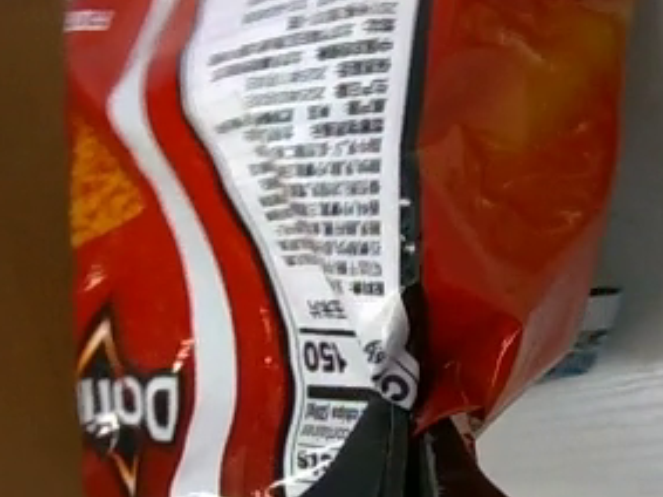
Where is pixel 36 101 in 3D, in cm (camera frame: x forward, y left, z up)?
(32.0, 9.8, 4.8)

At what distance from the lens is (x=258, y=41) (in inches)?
6.12

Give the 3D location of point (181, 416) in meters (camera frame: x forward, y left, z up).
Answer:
(0.182, 0.029, -0.033)

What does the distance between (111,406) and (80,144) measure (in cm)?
5.9

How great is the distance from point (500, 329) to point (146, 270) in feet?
0.280

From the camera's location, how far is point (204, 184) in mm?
170

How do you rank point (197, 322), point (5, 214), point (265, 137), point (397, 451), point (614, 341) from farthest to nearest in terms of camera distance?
point (5, 214), point (614, 341), point (197, 322), point (265, 137), point (397, 451)

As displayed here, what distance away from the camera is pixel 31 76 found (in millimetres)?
319

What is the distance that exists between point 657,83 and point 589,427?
8.8cm

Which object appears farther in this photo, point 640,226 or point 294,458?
point 640,226

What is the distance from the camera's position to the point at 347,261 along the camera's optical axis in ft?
0.456

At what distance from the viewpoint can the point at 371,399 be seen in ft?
0.453

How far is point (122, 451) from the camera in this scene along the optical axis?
19.9cm

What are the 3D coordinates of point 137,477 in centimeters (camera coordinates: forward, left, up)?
(19.5, 4.0, -4.8)

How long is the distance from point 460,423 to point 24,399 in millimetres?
222

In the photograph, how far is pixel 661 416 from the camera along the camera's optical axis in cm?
20.5

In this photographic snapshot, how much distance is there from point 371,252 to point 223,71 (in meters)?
0.047

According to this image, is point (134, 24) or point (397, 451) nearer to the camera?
point (397, 451)

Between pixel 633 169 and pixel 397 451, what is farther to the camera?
pixel 633 169

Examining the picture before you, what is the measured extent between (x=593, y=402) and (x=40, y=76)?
0.213 metres

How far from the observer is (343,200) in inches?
5.49

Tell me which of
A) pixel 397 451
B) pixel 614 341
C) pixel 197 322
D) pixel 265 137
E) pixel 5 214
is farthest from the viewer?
pixel 5 214

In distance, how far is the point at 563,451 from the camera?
0.232 metres
